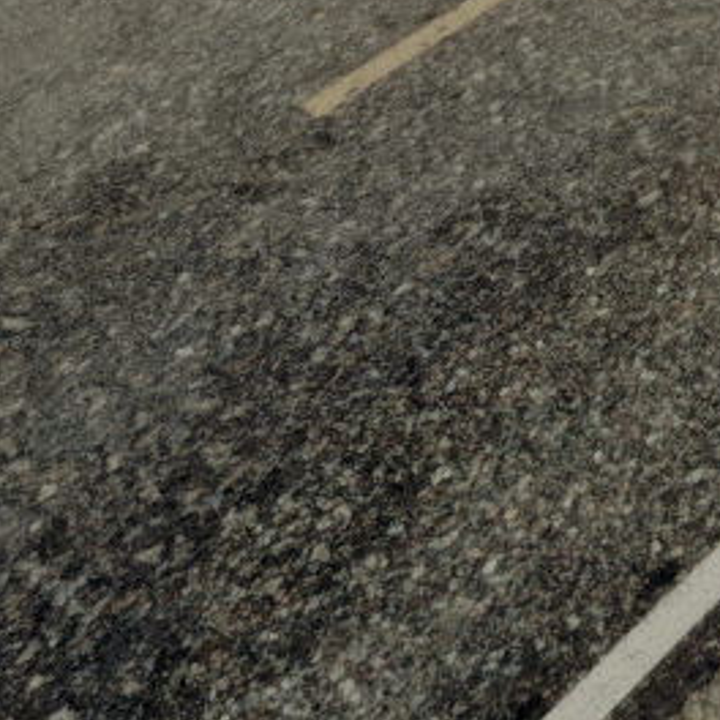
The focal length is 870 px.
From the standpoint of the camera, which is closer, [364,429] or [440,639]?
[440,639]

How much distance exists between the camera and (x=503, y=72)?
18.4ft

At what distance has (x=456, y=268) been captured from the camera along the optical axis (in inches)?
198

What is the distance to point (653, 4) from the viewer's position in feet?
18.9

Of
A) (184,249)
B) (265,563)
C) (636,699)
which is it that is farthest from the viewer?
(184,249)

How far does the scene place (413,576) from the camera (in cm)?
437

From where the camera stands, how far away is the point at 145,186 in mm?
5527

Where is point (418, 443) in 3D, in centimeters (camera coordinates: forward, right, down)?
(463, 32, 40)

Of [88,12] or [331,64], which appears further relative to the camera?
[88,12]

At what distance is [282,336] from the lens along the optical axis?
496 centimetres

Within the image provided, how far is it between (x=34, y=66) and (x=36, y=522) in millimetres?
3355

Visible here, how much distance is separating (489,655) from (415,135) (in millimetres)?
3080

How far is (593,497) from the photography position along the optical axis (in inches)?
175

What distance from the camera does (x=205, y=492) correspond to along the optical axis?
4.64 meters

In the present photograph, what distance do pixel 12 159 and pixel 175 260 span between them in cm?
149

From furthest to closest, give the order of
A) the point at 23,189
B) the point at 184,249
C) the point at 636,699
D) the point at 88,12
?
1. the point at 88,12
2. the point at 23,189
3. the point at 184,249
4. the point at 636,699

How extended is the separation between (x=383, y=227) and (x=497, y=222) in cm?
69

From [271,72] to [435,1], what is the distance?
1.30 m

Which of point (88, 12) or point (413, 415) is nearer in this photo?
point (413, 415)

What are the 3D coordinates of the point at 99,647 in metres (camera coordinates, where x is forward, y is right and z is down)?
(4.39, -1.20, 1.30)

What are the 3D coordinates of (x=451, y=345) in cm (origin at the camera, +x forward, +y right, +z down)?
(483, 51, -11)

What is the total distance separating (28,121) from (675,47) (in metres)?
4.42

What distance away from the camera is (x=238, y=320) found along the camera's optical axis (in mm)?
5036
